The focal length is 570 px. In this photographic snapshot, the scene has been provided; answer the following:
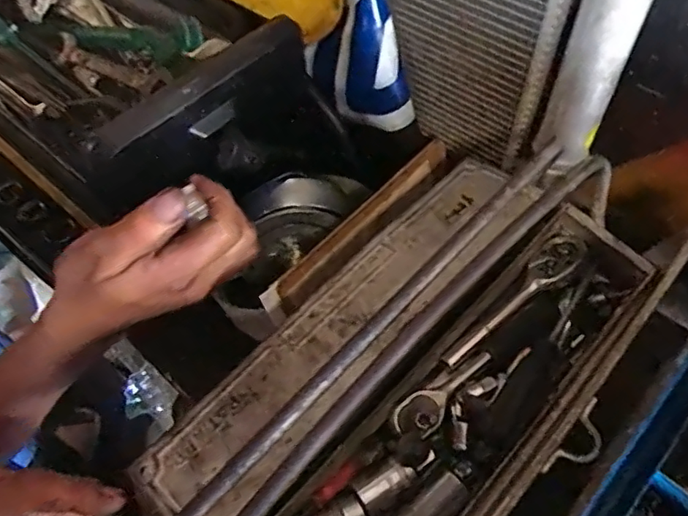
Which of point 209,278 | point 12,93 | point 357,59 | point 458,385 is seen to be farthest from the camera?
point 12,93

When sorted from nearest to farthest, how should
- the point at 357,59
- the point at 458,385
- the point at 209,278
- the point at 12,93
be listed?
the point at 209,278 → the point at 458,385 → the point at 357,59 → the point at 12,93

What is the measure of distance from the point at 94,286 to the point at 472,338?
0.830 ft

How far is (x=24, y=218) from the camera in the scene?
565mm

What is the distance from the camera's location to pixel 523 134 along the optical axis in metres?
0.473

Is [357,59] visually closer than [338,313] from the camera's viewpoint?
No

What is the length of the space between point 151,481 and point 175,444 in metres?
0.024

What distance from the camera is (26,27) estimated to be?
58.0cm

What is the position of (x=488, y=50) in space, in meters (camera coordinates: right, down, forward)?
(0.115, -0.167, 0.455)

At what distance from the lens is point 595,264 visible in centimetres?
43.8

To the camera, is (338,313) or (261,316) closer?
(338,313)

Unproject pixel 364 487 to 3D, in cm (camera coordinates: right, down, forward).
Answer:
(1.3, 14.4, 35.6)

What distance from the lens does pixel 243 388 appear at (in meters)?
0.362

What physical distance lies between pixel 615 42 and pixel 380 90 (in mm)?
204

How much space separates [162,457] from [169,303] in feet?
0.303

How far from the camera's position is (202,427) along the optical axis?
0.347m

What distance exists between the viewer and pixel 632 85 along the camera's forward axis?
483 mm

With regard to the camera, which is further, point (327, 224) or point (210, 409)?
point (327, 224)

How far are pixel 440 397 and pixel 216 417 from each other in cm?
14.6

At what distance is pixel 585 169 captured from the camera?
0.370m

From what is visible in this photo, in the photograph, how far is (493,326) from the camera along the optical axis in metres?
0.412

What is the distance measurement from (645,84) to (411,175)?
0.681 feet

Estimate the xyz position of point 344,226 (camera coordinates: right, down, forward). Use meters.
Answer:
(0.001, -0.026, 0.464)
